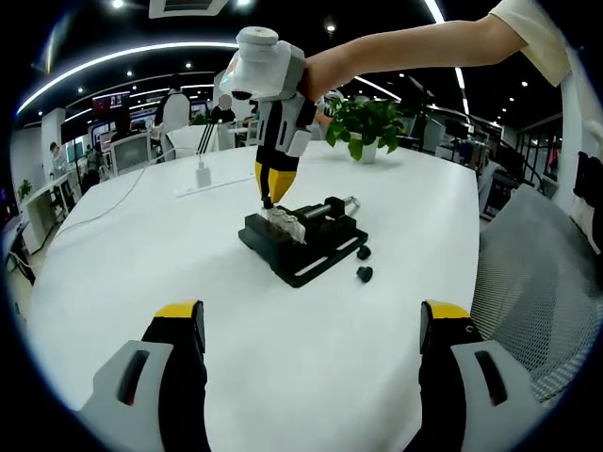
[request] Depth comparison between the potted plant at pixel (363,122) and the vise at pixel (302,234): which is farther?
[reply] The potted plant
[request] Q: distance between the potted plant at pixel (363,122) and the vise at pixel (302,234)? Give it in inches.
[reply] 25.8 inches
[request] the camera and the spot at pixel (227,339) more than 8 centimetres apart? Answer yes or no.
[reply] Yes
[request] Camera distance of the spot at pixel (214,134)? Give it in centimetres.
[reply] 104.5 centimetres
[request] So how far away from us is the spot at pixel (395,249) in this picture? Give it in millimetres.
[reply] 275 millimetres
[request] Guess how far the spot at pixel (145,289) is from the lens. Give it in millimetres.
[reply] 168 millimetres
